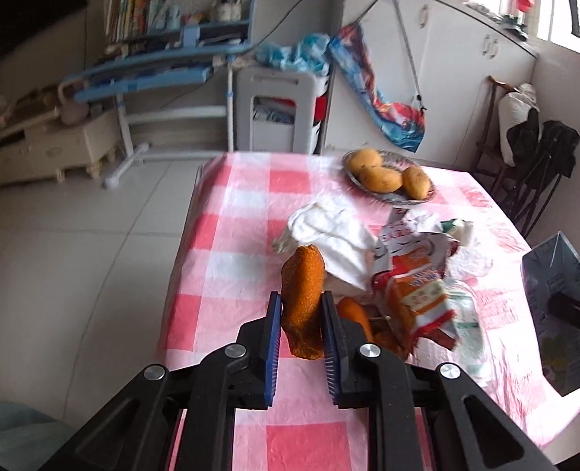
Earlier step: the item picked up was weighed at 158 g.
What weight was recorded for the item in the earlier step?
158 g
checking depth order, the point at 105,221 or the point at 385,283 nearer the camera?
The point at 385,283.
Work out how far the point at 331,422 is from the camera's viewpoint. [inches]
Looks like 5.9 inches.
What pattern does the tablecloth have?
Large checks
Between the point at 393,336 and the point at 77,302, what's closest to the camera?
The point at 393,336, by the look of it.
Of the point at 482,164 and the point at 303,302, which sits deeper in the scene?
Farther: the point at 482,164
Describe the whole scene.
A table with a checked cloth holds a pile of wrappers, a crumpled white item and a bowl of rounded yellowish-brown items, while a black gripper in front grasps an orange-brown piece. Behind the table are white cabinets and a grey bin, with a blue-topped stand and shelves to the left. The floor is covered in large grey tiles.
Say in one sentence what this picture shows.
A black gripper holds an orange-brown object above a cluttered table covered with a red, pink and white checked cloth.
